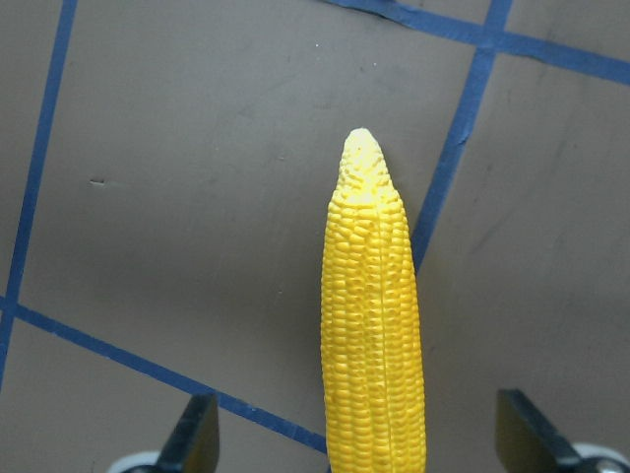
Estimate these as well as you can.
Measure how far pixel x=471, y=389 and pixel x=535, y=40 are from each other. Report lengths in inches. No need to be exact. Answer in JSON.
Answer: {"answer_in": 7}
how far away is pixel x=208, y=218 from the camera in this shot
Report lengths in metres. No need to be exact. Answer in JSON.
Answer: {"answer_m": 0.27}
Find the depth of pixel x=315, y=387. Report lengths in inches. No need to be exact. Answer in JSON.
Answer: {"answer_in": 10}
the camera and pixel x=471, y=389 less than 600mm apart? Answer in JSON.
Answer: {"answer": true}
